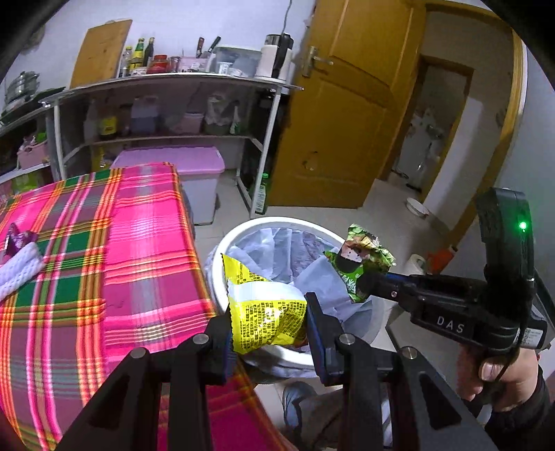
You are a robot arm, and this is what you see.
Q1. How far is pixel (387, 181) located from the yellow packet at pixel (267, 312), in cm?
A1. Roughly 309 centimeters.

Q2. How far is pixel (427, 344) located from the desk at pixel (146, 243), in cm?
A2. Roughly 93 centimeters.

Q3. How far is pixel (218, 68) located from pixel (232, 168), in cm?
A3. Roughly 80 centimeters.

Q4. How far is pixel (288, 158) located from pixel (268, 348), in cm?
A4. Roughly 110 centimeters.

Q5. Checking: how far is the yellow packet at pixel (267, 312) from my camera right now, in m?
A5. Estimated at 0.10 meters.

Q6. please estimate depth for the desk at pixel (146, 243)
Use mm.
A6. Around 213 millimeters.

